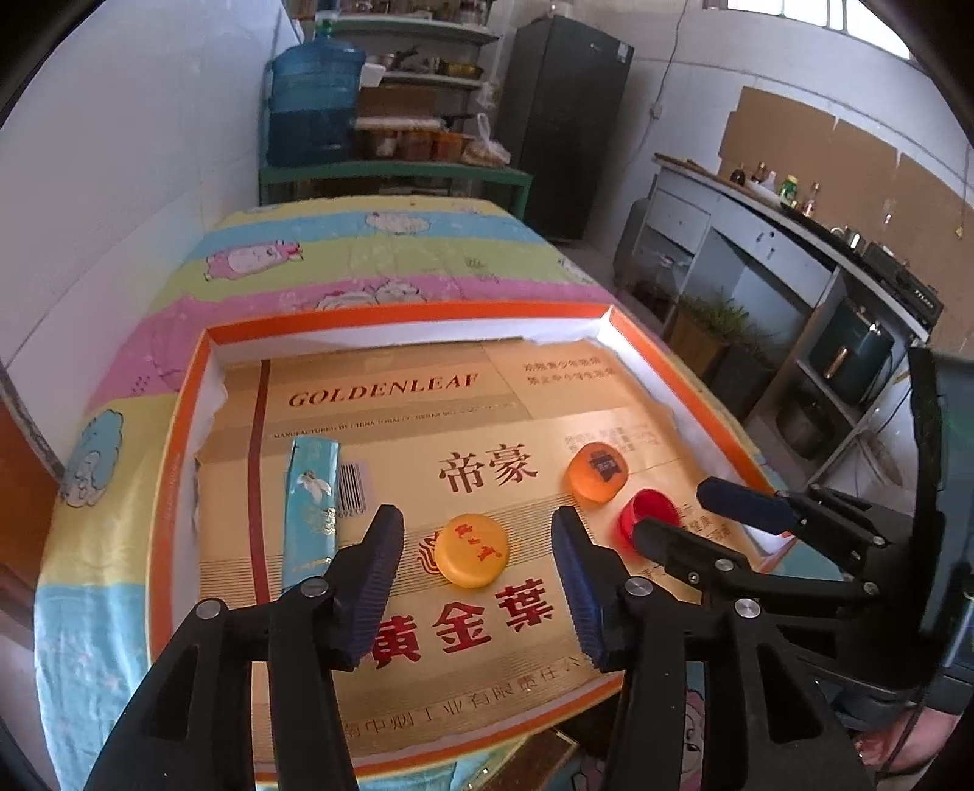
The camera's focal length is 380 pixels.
Question: Which vertical line of a 3x3 composition grid lies closer to the long teal packet located at (312, 505): right or left?
Answer: left

Question: If the gripper were directly over the orange cap located at (597, 471) but should be over the long teal packet located at (312, 505), which way should it shift to correct the error, left or right?
Answer: left

Question: Is the orange-rimmed tray located at (177, 462) closer to the image's left edge than to its right edge?
Answer: yes

